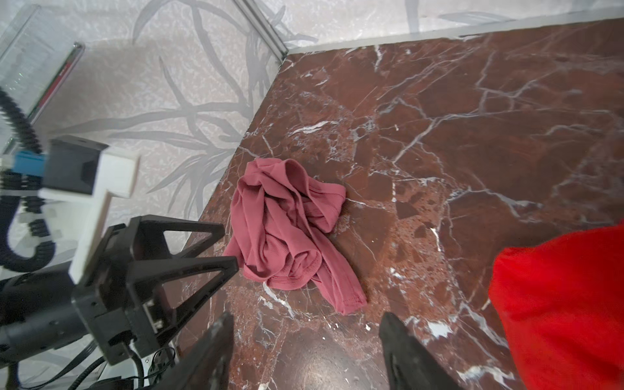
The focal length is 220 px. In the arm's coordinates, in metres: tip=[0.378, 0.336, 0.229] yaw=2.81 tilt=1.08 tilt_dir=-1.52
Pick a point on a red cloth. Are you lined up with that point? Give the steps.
Red cloth: pixel (557, 283)
Going straight down, the gripper lands at: (408, 320)
Error right in the picture: about 0.122 m
Error up in the picture: about 0.022 m
Picture right, in the arm's axes = (cos(yaw), sin(yaw)) = (cos(2.81), sin(2.81)) = (-0.946, 0.326)
Picture up, in the arm's axes = (-sin(yaw), cos(yaw)) = (-0.326, -0.946)
Move = error right * picture right + error up * picture up = 0.122 * (-0.946, 0.326) + 0.022 * (-0.326, -0.946) = (-0.123, 0.019) m
New position = tip + move = (0.378, 0.336) + (-0.123, 0.019) = (0.255, 0.355) m
Length of the move = sqrt((-0.123)^2 + 0.019^2) = 0.124 m
Lined up (within 0.02 m)? 0.124 >= 0.02, so no
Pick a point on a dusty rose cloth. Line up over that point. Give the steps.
Dusty rose cloth: pixel (284, 206)
Going straight down, the gripper lands at: (408, 320)
Error right in the picture: about -0.164 m
Error up in the picture: about 0.170 m
Picture right, in the arm's axes = (cos(yaw), sin(yaw)) = (cos(2.81), sin(2.81)) = (-0.946, 0.326)
Picture up, in the arm's axes = (-sin(yaw), cos(yaw)) = (-0.326, -0.946)
Move = error right * picture right + error up * picture up = -0.164 * (-0.946, 0.326) + 0.170 * (-0.326, -0.946) = (0.100, -0.214) m
New position = tip + move = (0.378, 0.336) + (0.100, -0.214) = (0.478, 0.122) m
Length of the move = sqrt(0.100^2 + (-0.214)^2) = 0.236 m
Already lined up (within 0.02 m)? 0.236 >= 0.02, so no
